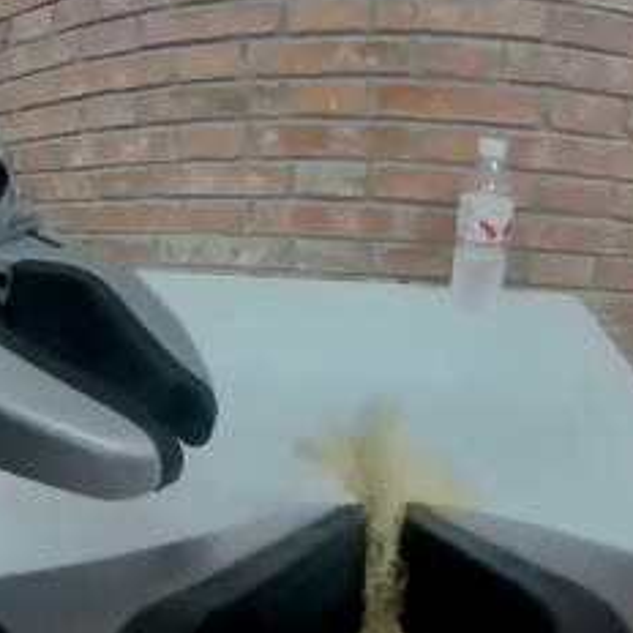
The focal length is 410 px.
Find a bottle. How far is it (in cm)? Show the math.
Position in the image: (484, 211)
Opposite edges: (475, 307), (493, 136)
Size in pixels = √((493 − 475)² + (307 − 136)²) = 172 px
True size ≈ 22.7 cm
Distance = focal length × true size ÷ size in pixels = 410 × 22.7 ÷ 172 = 54.1 cm
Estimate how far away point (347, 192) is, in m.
0.600
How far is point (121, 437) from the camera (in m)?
0.086
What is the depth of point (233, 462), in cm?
32.3
